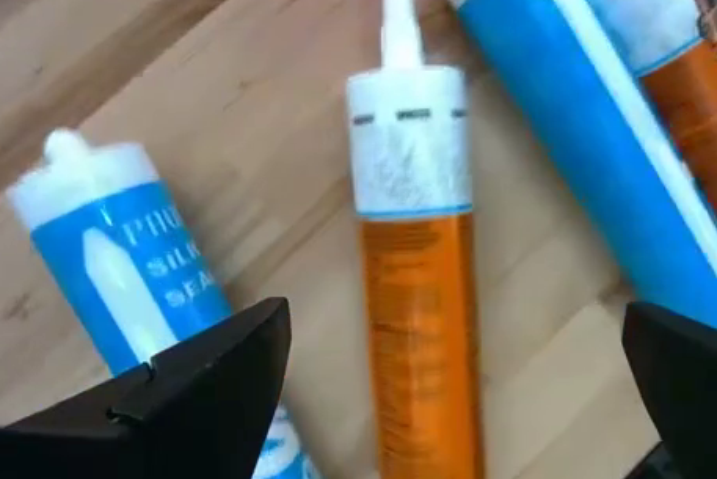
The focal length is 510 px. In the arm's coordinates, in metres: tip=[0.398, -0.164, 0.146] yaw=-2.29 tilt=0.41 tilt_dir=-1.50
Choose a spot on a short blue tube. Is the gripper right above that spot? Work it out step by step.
Short blue tube: at (152, 266)
Where the gripper would land: (373, 269)
Offset right in the picture ~ -0.083 m
Offset up in the picture ~ 0.004 m
Picture right, in the arm's axes = (cos(yaw), sin(yaw)) = (cos(-2.29), sin(-2.29)) = (-0.659, -0.752)
Picture up, in the arm's axes = (-sin(yaw), cos(yaw)) = (0.752, -0.659)
Move = offset right * picture right + offset up * picture up = -0.083 * (-0.659, -0.752) + 0.004 * (0.752, -0.659) = (0.058, 0.060) m
New position = tip + move = (0.398, -0.164) + (0.058, 0.060) = (0.456, -0.104) m
Length of the move = sqrt(0.058**2 + 0.060**2) = 0.083 m
Lined up (within 0.02 m)? 0.083 >= 0.02, so no
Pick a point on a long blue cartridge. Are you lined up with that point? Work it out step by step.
Long blue cartridge: at (598, 124)
Where the gripper would land: (373, 269)
Offset right in the picture ~ 0.094 m
Offset up in the picture ~ 0.061 m
Picture right, in the arm's axes = (cos(yaw), sin(yaw)) = (cos(-2.29), sin(-2.29)) = (-0.659, -0.752)
Picture up, in the arm's axes = (-sin(yaw), cos(yaw)) = (0.752, -0.659)
Move = offset right * picture right + offset up * picture up = 0.094 * (-0.659, -0.752) + 0.061 * (0.752, -0.659) = (-0.016, -0.111) m
New position = tip + move = (0.398, -0.164) + (-0.016, -0.111) = (0.382, -0.275) m
Length of the move = sqrt((-0.016)**2 + (-0.111)**2) = 0.112 m
Lined up (within 0.02 m)? 0.112 >= 0.02, so no
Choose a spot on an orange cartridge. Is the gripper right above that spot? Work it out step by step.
Orange cartridge: at (418, 305)
Where the gripper would land: (373, 269)
Offset right in the picture ~ 0.016 m
Offset up in the picture ~ -0.014 m
Picture right, in the arm's axes = (cos(yaw), sin(yaw)) = (cos(-2.29), sin(-2.29)) = (-0.659, -0.752)
Picture up, in the arm's axes = (-sin(yaw), cos(yaw)) = (0.752, -0.659)
Move = offset right * picture right + offset up * picture up = 0.016 * (-0.659, -0.752) + (-0.014) * (0.752, -0.659) = (-0.021, -0.003) m
New position = tip + move = (0.398, -0.164) + (-0.021, -0.003) = (0.377, -0.167) m
Length of the move = sqrt((-0.021)**2 + (-0.003)**2) = 0.021 m
Lined up (within 0.02 m)? 0.021 >= 0.02, so no
